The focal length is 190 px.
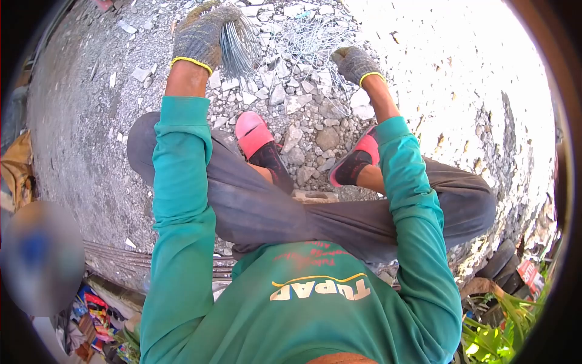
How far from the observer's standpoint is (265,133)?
1.935 feet

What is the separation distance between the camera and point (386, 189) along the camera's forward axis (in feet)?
1.095

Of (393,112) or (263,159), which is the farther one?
(263,159)

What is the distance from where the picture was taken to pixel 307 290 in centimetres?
22.1

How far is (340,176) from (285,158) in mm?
200

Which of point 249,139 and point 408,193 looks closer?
point 408,193

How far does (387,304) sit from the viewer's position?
0.611 feet

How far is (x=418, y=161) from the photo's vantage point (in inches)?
10.78

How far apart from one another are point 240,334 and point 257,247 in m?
0.240

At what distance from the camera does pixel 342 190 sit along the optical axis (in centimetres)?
70.5

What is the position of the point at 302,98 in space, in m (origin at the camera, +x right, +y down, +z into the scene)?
(0.063, -0.298, 0.591)

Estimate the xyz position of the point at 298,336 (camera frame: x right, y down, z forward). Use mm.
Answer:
(15, 155, 146)

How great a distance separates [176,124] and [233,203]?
0.174 metres

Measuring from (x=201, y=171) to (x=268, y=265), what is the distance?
186 millimetres

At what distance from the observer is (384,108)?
291 millimetres

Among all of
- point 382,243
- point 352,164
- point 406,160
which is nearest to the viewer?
point 406,160

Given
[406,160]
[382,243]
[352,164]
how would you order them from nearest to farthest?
1. [406,160]
2. [382,243]
3. [352,164]

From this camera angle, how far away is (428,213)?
24.3 centimetres

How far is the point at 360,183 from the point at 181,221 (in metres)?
0.499

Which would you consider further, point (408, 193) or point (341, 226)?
point (341, 226)

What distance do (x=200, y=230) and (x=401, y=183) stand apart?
1.141ft

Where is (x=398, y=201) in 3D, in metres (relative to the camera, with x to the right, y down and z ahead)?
(0.216, 0.029, 0.305)

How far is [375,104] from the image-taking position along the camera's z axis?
309 mm
